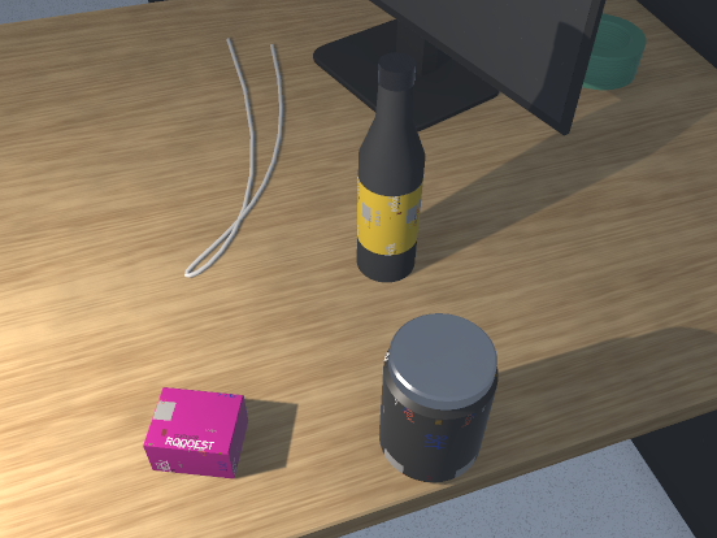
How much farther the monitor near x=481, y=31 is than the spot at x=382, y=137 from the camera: 0.20 meters.
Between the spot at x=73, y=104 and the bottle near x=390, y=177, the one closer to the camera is the bottle near x=390, y=177.
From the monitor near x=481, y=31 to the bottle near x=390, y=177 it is 0.29 meters.
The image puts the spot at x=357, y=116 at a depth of 0.94 meters.
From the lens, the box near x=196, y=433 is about 0.59 meters away.
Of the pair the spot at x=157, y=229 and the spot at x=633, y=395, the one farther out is the spot at x=157, y=229.
